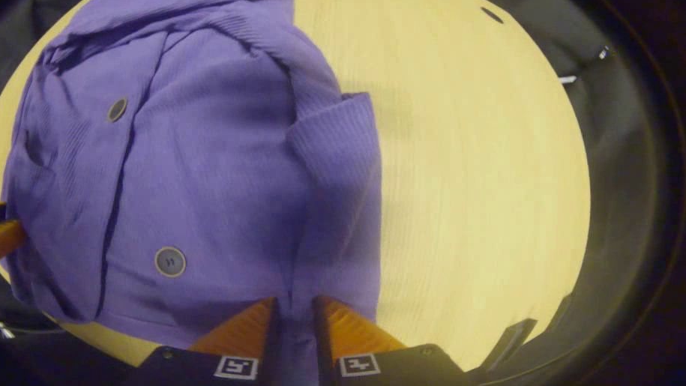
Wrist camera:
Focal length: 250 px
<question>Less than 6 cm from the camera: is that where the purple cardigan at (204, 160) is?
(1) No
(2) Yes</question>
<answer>(1)</answer>
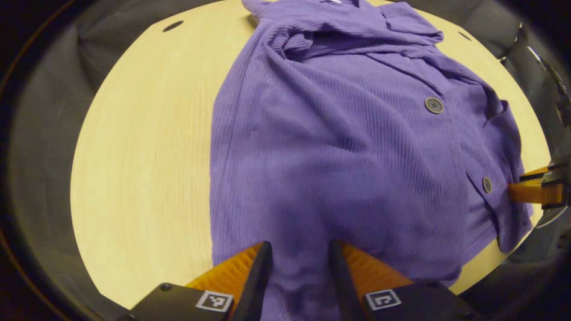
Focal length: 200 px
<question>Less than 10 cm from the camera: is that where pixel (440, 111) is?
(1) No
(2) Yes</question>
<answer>(1)</answer>
